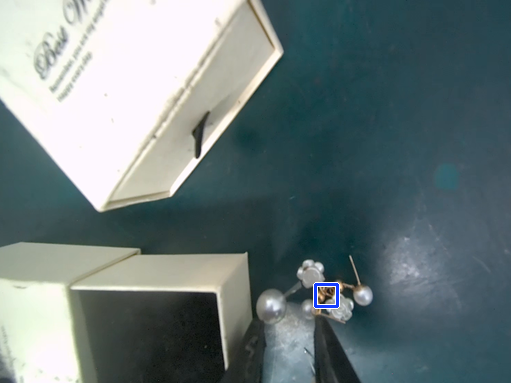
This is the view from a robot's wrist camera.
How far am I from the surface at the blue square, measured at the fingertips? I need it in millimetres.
26 mm
